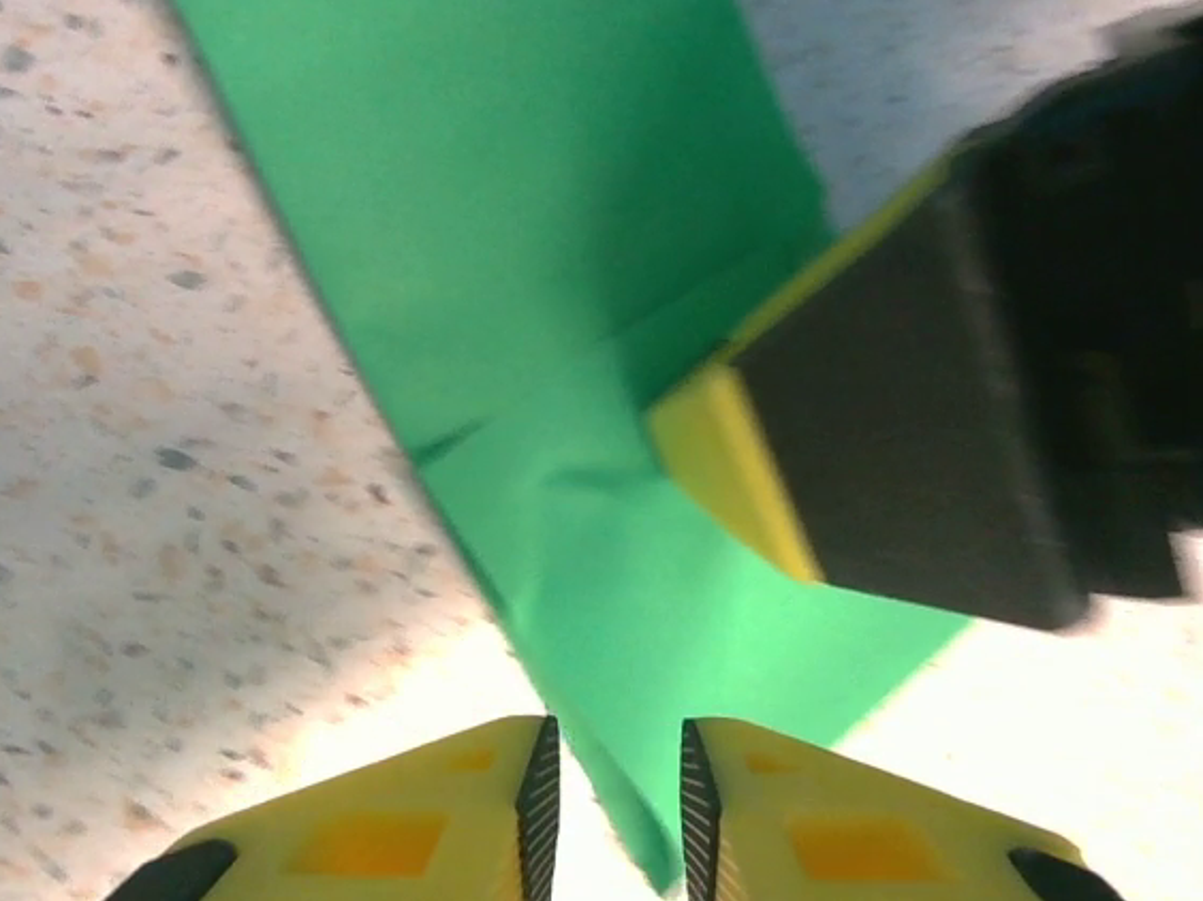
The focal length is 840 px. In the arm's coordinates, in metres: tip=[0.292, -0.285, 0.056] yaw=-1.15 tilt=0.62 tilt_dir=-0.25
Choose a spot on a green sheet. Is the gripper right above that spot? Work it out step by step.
Green sheet: pixel (535, 174)
Spot straight below the gripper: (500, 656)
Error right in the image: about 0.005 m
Error up in the image: about 0.081 m
Image right, in the arm's axes = (cos(yaw), sin(yaw)) = (cos(-1.15), sin(-1.15)) = (0.408, -0.913)
Image up, in the arm's axes = (-sin(yaw), cos(yaw)) = (0.913, 0.408)
Move = error right * image right + error up * image up = 0.005 * (0.408, -0.913) + 0.081 * (0.913, 0.408) = (0.076, 0.028) m
New position = tip + move = (0.292, -0.285) + (0.076, 0.028) = (0.368, -0.257) m
Length of the move = sqrt(0.076^2 + 0.028^2) = 0.081 m
Lined up (within 0.02 m)? 0.081 >= 0.02, so no
